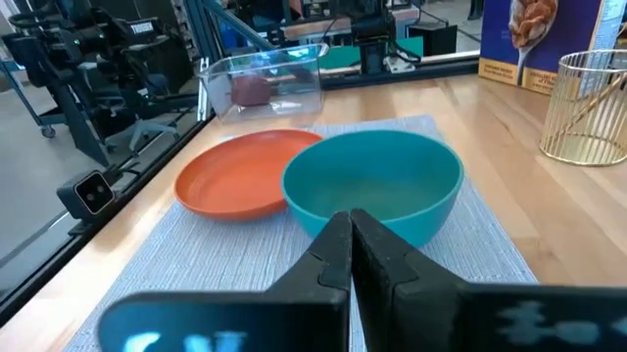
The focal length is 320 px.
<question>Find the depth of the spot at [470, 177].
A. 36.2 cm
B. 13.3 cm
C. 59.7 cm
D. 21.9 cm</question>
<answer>A</answer>
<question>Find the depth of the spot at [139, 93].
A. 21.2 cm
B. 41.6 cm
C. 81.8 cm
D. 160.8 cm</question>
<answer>C</answer>
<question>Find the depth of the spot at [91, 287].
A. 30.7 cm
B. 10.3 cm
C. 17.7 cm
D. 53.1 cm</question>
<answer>A</answer>
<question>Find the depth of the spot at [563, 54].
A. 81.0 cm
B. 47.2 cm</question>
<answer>B</answer>
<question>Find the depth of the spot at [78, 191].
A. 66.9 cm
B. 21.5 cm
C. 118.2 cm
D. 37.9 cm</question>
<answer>D</answer>
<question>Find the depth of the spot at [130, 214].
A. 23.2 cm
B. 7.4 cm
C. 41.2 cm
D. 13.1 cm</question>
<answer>C</answer>
